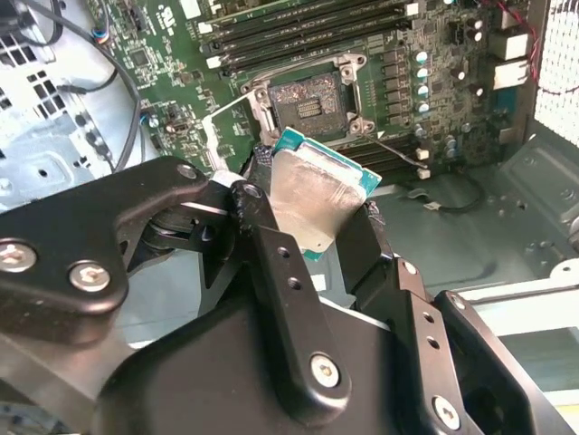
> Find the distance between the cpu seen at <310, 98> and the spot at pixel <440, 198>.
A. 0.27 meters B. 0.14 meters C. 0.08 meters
B.
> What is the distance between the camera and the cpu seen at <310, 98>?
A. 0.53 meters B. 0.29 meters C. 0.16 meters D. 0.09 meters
B.
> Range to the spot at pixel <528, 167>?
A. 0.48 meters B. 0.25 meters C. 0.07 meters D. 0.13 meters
B.
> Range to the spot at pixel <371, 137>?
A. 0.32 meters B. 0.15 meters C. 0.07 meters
A.
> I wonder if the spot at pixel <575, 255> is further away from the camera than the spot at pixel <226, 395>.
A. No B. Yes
B.
